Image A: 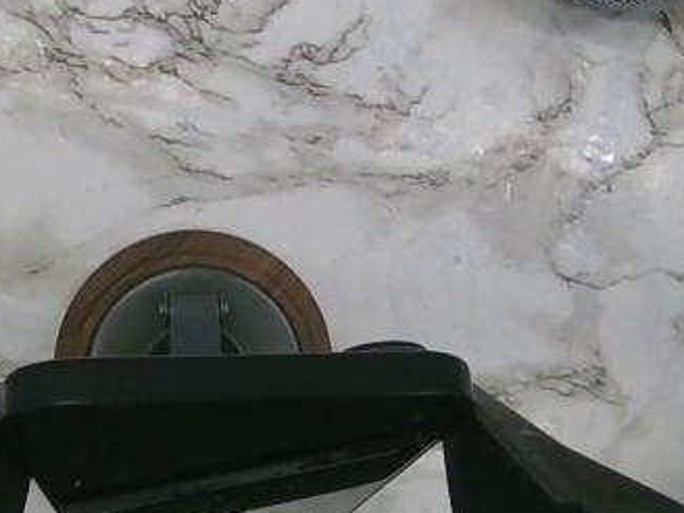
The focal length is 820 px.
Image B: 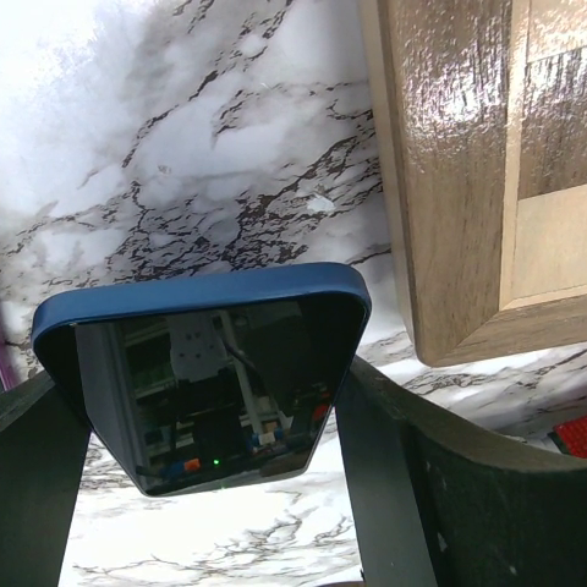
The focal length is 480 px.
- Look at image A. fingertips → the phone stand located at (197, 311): 106 millimeters
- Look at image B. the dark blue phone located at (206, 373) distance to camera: 115 millimeters
